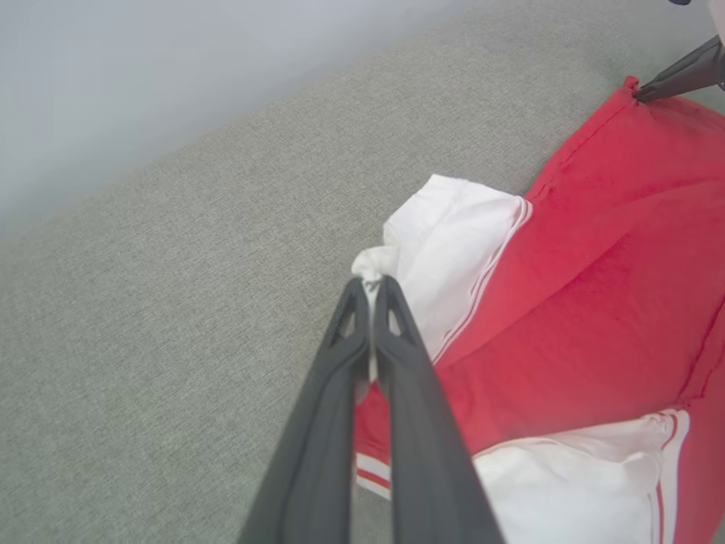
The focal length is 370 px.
distance between the spot at pixel (348, 245) and the spot at pixel (642, 301) (m):
0.208
nearest pick (the spot at pixel (553, 360), the spot at pixel (348, 245)):
spot at pixel (553, 360)
camera-to-spot at pixel (126, 510) distance (m):
0.209
nearer item, the spot at pixel (642, 301) vs the spot at pixel (44, 135):
spot at pixel (642, 301)
the spot at pixel (566, 326) range from camera (m):
0.235
d(the spot at pixel (44, 135), the spot at pixel (495, 480)) (m):
0.517
